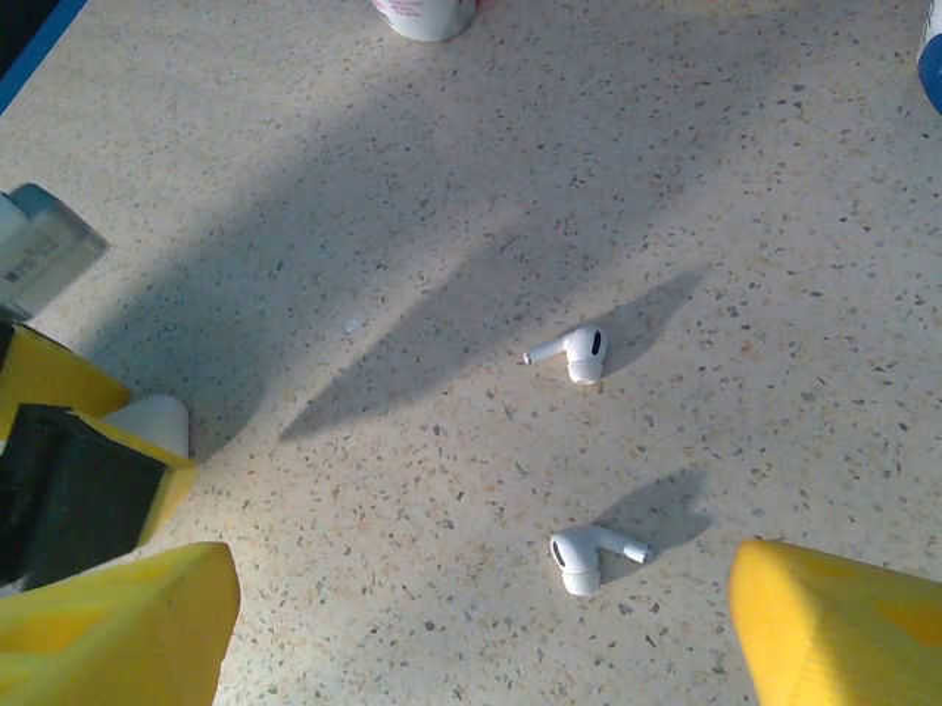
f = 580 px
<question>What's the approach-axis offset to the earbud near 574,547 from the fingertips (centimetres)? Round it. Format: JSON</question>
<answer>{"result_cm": 7}</answer>
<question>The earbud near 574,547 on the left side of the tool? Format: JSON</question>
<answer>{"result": false}</answer>
